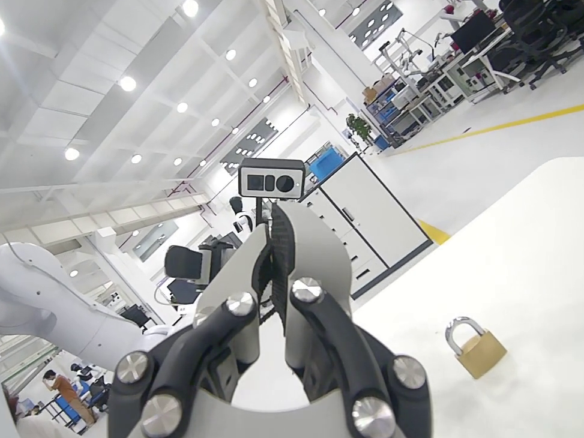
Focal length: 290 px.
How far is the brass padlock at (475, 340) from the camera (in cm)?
29.7
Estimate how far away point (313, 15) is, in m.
5.364
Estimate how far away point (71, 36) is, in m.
3.216
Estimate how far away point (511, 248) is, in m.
0.390
